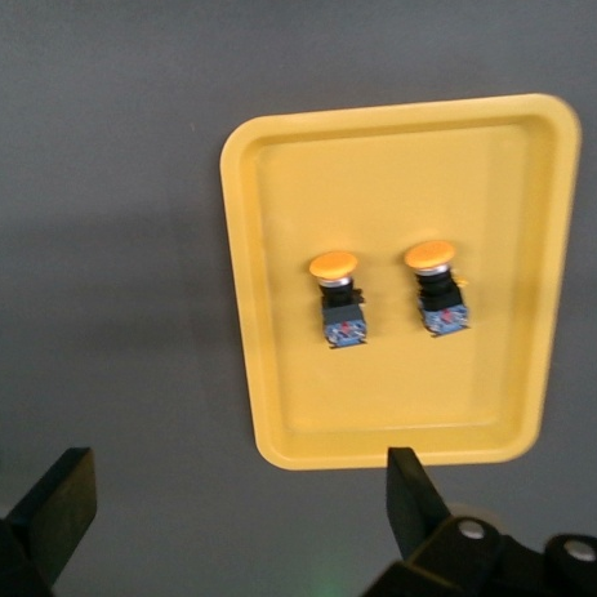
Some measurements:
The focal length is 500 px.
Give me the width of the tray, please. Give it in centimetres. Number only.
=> 26.7
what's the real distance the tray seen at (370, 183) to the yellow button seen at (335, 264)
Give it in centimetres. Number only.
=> 7.3
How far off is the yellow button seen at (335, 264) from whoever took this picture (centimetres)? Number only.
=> 41.9
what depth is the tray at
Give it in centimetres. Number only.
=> 41.2
